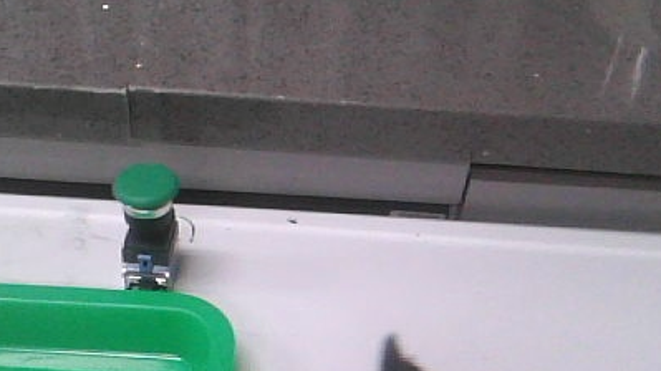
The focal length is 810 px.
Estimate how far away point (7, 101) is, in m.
0.519
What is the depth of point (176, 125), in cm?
52.4
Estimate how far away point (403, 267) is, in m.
0.531
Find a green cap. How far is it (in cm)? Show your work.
Pixel: (144, 187)
Edge pixels: (113, 187), (178, 187)
Size in pixels = 178 - 113 = 65 px
Physical size: about 3.7 cm
Depth = focal length * physical size / size in pixels = 810 * 3.7 / 65 = 46.1 cm
